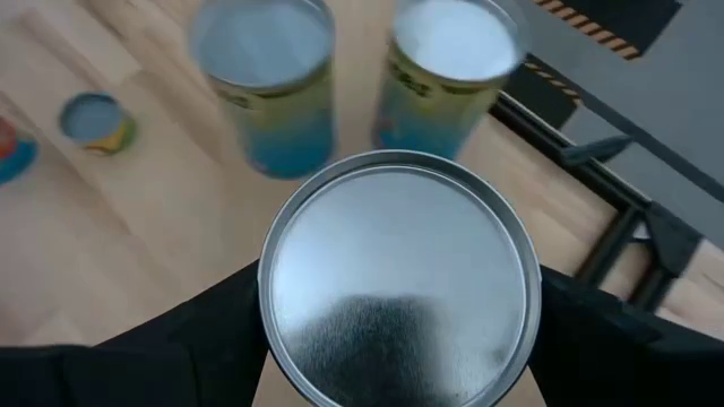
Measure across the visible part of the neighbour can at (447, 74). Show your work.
True size ≈ 5.9 cm
Edges: (385, 63), (502, 84)
Size in pixels = √((502 − 385)² + (84 − 63)²) = 119 px
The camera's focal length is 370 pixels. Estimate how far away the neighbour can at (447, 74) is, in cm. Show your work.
Depth = focal length × true size / size in pixels = 370 × 5.9 / 119 = 18.3 cm
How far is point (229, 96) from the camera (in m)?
0.174
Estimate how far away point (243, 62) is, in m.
0.171
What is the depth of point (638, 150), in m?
1.403
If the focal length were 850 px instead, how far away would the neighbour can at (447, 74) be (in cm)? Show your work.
Depth = focal length × true size / size in pixels = 850 × 5.9 / 119 = 42.1 cm
